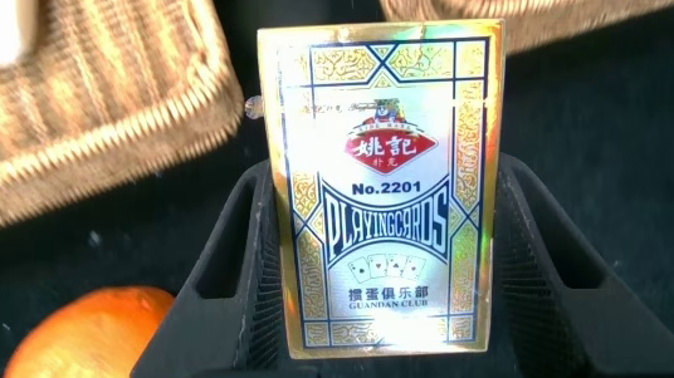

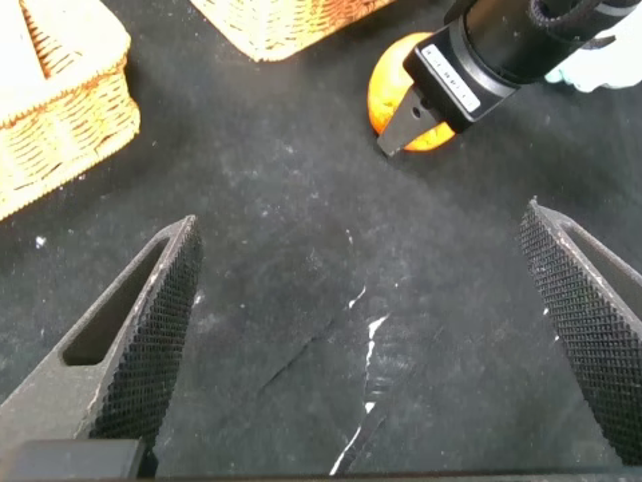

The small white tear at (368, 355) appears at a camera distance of two hundred forty-nine millimetres.
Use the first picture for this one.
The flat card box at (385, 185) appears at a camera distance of one hundred two millimetres.
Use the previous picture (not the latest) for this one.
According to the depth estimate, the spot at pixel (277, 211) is one hundred seven millimetres from the camera.
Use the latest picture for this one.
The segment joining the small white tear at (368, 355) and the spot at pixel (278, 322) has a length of fifty-five millimetres.
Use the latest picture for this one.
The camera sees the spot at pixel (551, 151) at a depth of three hundred fifty-seven millimetres.
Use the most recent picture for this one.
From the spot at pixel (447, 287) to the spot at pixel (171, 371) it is two hundred eighteen millimetres.
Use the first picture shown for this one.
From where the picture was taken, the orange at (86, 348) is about one hundred forty-five millimetres away.
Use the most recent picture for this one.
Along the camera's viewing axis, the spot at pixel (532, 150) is three hundred fifty-three millimetres out.
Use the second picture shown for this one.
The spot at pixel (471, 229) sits three hundred four millimetres from the camera.
